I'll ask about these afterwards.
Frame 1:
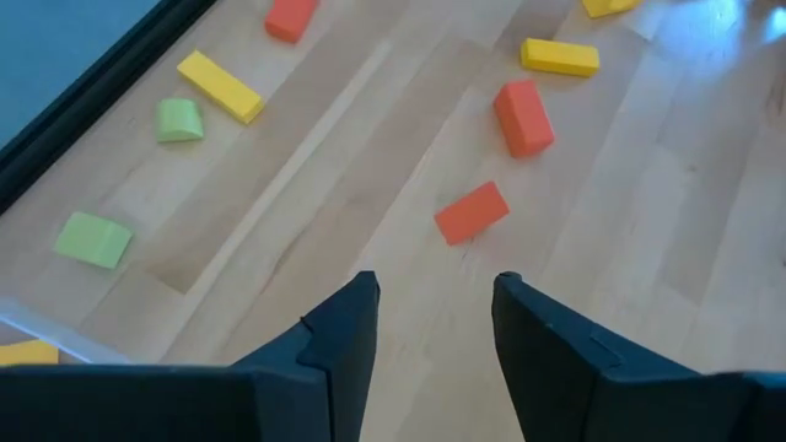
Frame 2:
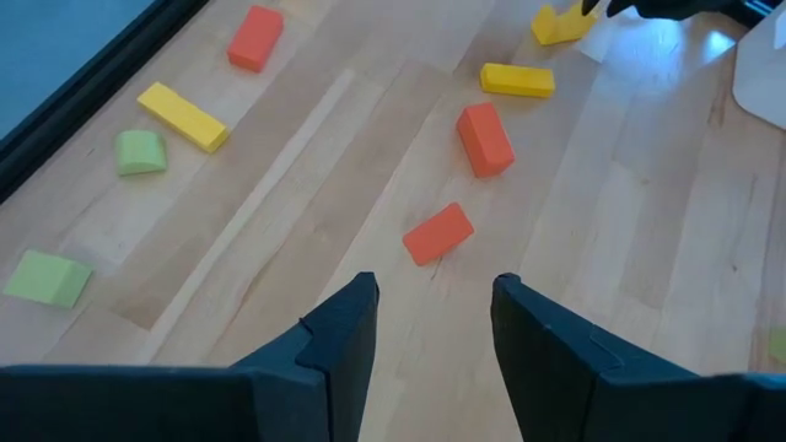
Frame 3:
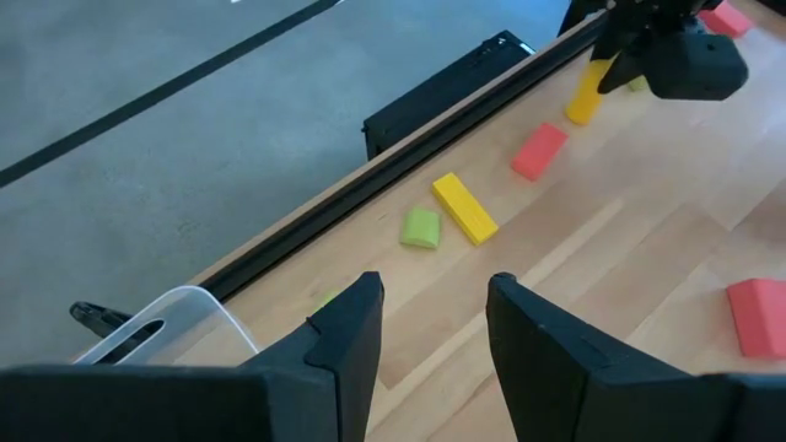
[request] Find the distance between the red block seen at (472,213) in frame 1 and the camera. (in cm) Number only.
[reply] 32.5
